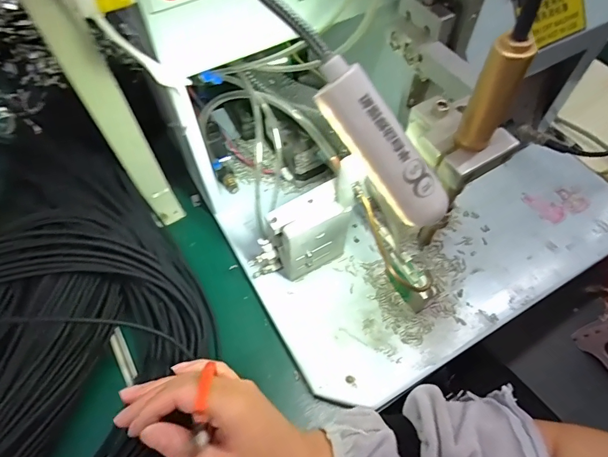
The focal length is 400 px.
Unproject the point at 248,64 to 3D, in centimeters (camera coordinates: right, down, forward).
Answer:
(-4.3, -12.8, 31.3)

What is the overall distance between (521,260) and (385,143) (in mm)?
296

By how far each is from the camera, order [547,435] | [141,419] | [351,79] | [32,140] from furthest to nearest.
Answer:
[32,140] → [547,435] → [141,419] → [351,79]

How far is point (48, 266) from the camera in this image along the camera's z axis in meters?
0.364

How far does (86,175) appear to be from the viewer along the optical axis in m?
0.404

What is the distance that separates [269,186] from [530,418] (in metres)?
0.320

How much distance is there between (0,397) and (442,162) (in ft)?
1.219

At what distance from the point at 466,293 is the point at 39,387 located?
384 mm

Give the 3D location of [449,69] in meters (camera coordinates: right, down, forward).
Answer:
(0.091, -0.099, 0.251)

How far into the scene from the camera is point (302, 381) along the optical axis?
13.92 inches

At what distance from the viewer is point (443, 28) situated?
26.5 centimetres

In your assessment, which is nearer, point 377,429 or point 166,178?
point 377,429

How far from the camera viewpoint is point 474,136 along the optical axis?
0.202m

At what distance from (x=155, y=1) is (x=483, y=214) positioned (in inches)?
14.00

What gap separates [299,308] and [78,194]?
0.798ft

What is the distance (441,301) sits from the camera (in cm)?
37.9

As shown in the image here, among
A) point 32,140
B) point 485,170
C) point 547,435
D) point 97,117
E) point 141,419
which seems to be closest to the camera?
point 485,170

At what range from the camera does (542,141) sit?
41.9 centimetres

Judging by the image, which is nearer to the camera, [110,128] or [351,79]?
[351,79]

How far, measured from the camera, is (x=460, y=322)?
36.9 centimetres

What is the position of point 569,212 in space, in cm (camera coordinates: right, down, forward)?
(28.2, -1.7, 42.7)

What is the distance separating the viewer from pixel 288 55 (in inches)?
11.99

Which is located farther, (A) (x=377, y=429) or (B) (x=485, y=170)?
(A) (x=377, y=429)
